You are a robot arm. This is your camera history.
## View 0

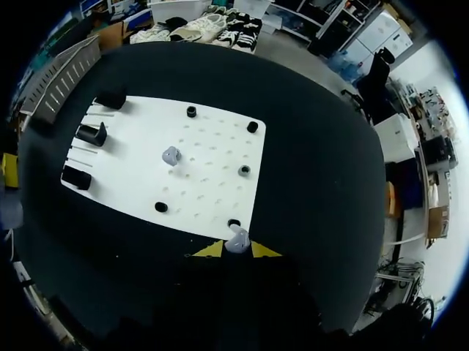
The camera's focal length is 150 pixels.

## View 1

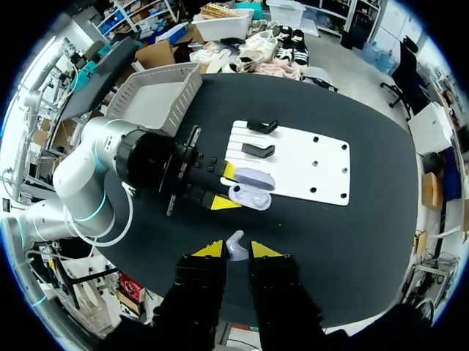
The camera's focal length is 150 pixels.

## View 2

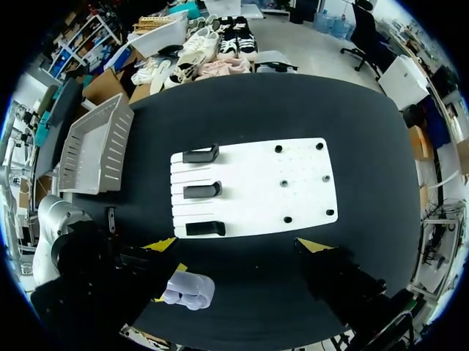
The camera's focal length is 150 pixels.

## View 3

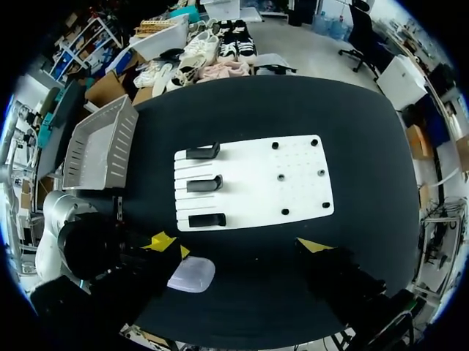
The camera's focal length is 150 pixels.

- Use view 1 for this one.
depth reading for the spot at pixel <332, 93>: 0.350 m
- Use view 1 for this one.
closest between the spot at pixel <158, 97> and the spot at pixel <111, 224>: The spot at pixel <111, 224>
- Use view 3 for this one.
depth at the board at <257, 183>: 0.273 m
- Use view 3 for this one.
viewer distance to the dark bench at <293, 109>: 0.295 m
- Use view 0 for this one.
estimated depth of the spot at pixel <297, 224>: 0.193 m
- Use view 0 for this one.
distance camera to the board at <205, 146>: 0.177 m
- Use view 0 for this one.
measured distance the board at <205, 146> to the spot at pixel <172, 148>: 0.049 m
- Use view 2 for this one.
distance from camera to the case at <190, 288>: 0.096 m
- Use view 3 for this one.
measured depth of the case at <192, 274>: 0.116 m
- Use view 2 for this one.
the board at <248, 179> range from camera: 0.259 m
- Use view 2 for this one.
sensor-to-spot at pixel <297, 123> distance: 0.272 m
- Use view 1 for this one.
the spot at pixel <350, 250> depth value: 0.275 m
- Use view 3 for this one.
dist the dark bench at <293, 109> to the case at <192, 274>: 0.343 m
